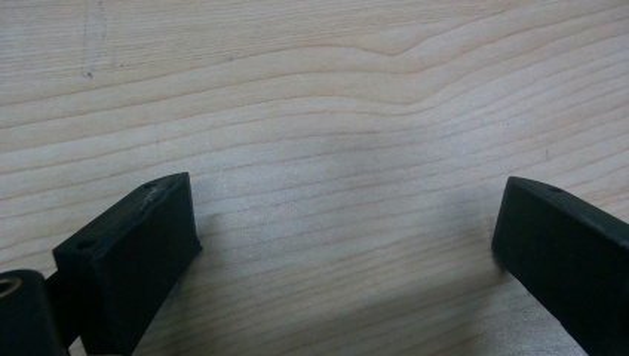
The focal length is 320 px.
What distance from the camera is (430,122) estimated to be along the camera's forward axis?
11.7cm

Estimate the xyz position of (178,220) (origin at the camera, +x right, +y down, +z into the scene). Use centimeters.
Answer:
(-3.3, 1.0, 7.8)

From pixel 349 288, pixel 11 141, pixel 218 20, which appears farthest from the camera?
pixel 218 20

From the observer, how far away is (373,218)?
10.2 centimetres

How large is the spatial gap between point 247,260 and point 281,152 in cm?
3.8

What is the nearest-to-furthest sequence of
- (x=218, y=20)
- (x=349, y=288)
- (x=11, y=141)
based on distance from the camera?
(x=349, y=288)
(x=11, y=141)
(x=218, y=20)

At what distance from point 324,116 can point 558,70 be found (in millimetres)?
97

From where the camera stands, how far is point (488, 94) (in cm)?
12.3

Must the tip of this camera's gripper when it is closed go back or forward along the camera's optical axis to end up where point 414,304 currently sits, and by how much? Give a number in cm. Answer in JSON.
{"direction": "back", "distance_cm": 2.2}

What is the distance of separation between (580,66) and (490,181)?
0.231 ft

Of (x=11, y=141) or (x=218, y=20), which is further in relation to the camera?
(x=218, y=20)

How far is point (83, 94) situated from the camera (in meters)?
0.12

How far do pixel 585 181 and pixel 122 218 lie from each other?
136 millimetres

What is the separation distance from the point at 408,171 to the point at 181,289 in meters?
0.08

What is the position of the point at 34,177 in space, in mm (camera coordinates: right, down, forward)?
(-94, 0, 108)

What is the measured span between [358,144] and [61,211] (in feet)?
0.33

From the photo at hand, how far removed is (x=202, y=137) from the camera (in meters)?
0.11

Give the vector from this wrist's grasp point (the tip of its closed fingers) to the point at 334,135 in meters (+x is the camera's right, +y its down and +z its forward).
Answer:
(-0.002, -0.023, 0.001)

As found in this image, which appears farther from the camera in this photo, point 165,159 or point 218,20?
point 218,20

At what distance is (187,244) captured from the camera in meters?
0.09

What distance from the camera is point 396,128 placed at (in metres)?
0.12

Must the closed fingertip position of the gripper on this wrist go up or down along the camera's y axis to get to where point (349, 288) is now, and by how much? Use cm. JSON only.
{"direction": "down", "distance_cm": 2.4}

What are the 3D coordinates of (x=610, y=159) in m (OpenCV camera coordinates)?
(0.102, -0.007, 0.110)

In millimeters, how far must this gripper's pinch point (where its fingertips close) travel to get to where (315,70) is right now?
53

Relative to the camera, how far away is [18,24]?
0.452ft

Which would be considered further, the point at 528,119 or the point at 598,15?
the point at 598,15

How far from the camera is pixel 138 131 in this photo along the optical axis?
0.378 feet
